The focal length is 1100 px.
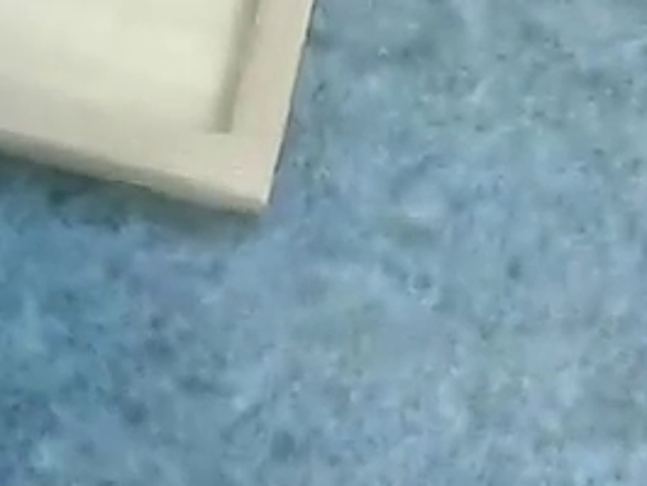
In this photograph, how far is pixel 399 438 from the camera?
0.199 meters

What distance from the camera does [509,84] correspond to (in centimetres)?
22.1

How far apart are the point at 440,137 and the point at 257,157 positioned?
0.123 feet

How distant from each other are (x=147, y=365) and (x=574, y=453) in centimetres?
8.1

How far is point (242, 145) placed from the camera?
20.2 cm

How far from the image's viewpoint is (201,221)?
20.4cm

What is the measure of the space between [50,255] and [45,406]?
2.6cm

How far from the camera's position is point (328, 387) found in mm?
199

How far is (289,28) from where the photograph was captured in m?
0.211

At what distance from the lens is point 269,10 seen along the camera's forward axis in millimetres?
212

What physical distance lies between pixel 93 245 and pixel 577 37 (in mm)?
105

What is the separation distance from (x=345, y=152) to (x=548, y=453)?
6.9 centimetres

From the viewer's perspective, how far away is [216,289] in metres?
0.201

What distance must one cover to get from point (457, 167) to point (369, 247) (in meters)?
0.025

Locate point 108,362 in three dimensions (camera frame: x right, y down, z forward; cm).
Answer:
(-3.7, 2.1, 19.5)

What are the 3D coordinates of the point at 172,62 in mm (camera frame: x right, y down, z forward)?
(-27, -33, 211)

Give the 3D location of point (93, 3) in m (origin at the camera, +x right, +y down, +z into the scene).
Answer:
(-0.041, -0.043, 0.211)

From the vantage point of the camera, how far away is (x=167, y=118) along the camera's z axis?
0.207 metres
